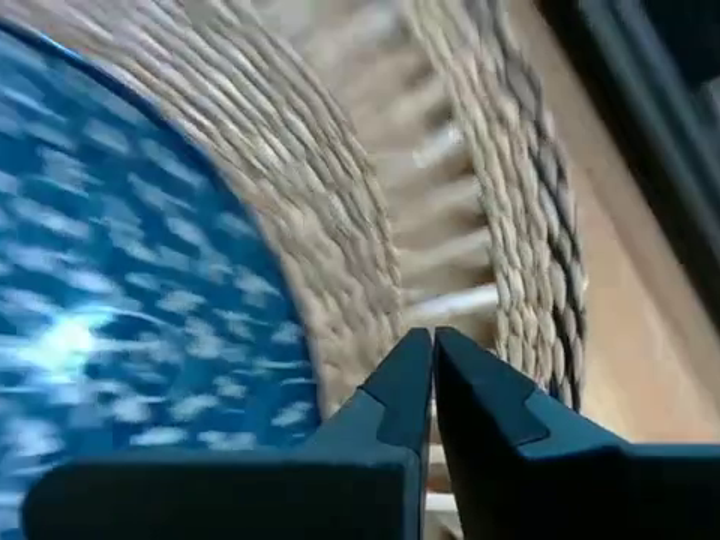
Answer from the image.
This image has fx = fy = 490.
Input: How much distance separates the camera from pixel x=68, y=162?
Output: 13.5 cm
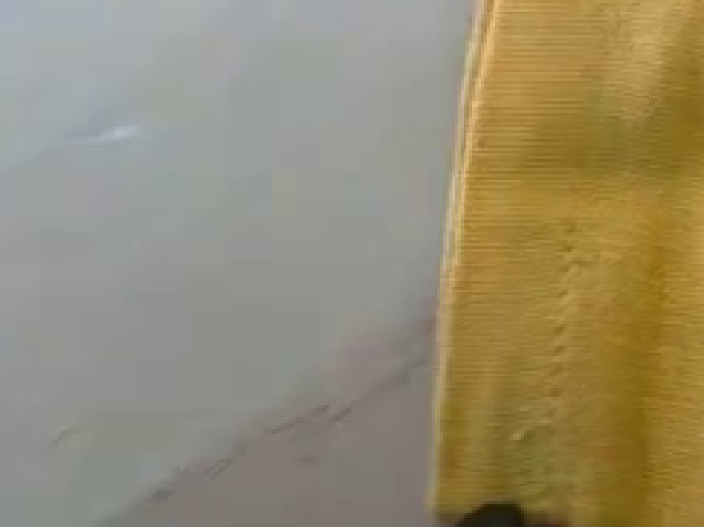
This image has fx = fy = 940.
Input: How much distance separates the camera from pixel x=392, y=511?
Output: 11.1 cm
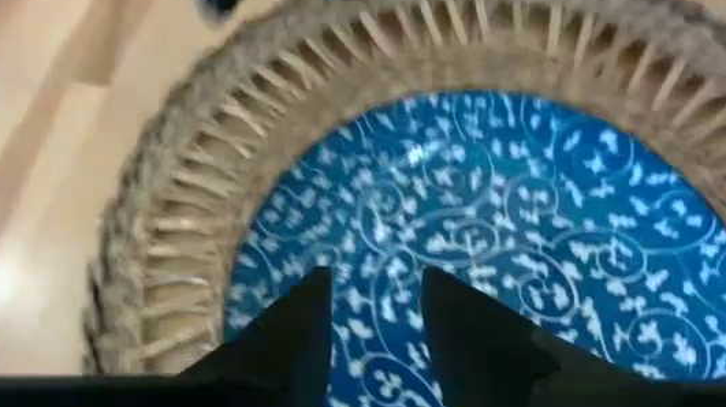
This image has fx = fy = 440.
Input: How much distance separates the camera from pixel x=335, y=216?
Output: 21.0 cm
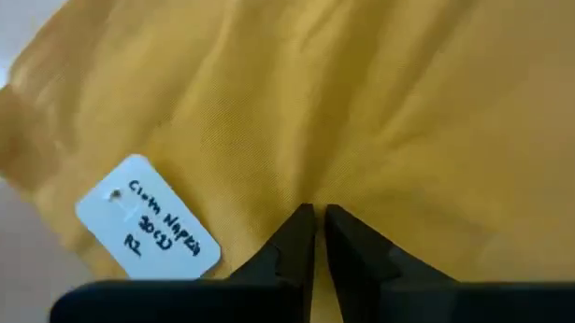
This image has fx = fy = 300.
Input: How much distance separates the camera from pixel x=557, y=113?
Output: 9.7 cm
